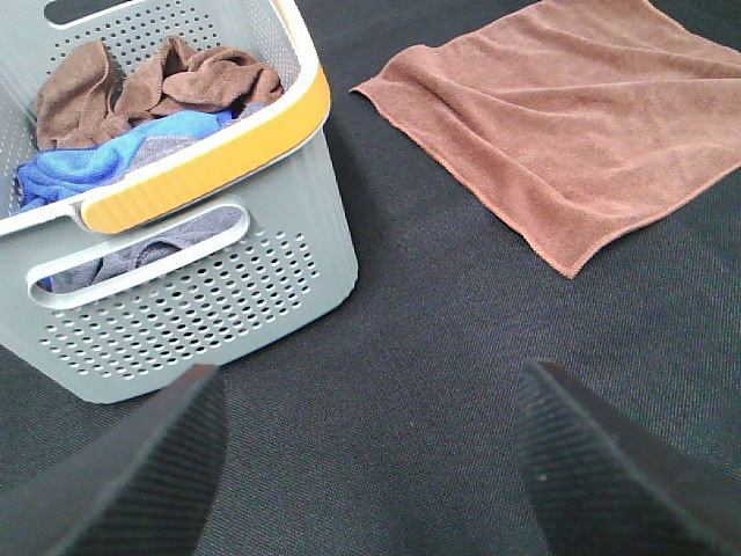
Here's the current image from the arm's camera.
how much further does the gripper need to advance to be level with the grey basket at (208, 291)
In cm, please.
22.9 centimetres
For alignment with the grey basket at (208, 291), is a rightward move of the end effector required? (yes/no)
No
